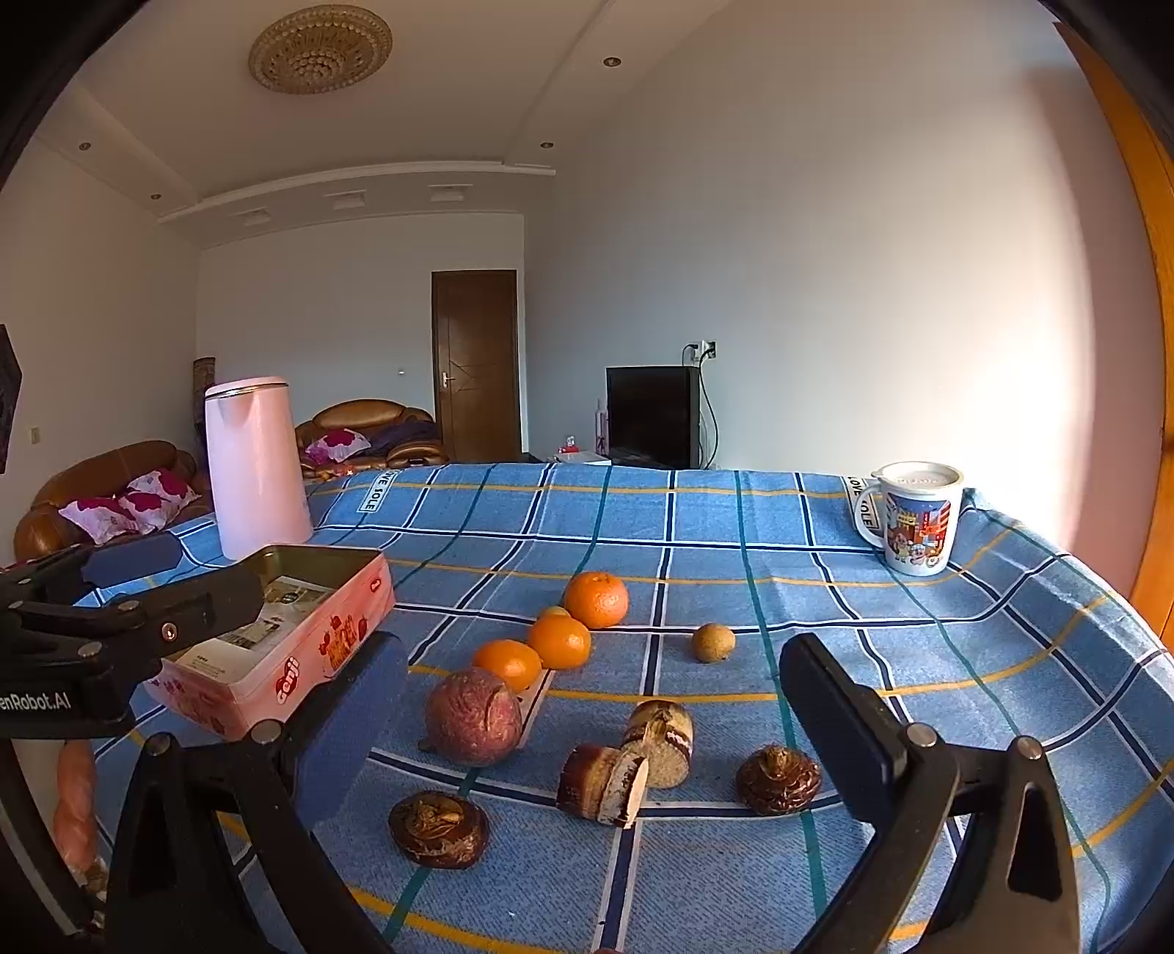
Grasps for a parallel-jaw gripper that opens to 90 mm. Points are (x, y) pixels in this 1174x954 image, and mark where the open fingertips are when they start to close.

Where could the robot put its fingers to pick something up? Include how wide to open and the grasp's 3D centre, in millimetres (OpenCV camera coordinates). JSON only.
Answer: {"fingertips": [[376, 856], [510, 809]], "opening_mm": 64, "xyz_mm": [-62, 137, 143]}

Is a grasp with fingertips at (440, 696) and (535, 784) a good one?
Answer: Yes

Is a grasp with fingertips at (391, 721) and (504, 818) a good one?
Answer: No

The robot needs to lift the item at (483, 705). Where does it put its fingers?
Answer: [[409, 749], [544, 724]]

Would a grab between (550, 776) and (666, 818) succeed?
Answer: Yes

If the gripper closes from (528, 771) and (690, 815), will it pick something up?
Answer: Yes

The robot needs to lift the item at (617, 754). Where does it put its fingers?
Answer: [[547, 782], [664, 812]]

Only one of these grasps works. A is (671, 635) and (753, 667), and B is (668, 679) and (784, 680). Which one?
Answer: A

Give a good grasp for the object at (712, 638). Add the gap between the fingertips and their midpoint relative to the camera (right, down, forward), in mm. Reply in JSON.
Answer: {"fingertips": [[659, 647], [765, 652]], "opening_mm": 71, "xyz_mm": [78, 94, 275]}

